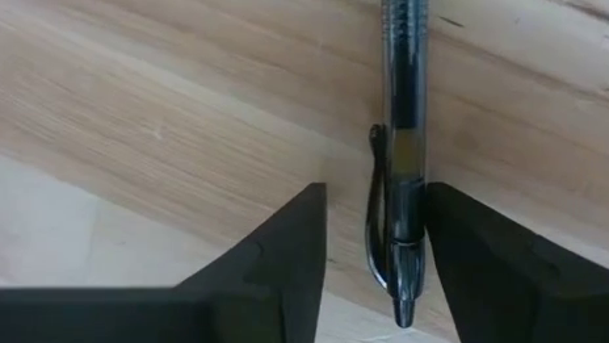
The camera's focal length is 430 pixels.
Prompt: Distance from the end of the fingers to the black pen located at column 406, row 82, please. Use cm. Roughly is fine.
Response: From the fingertips, the distance to the black pen located at column 406, row 82 comes to 4 centimetres.

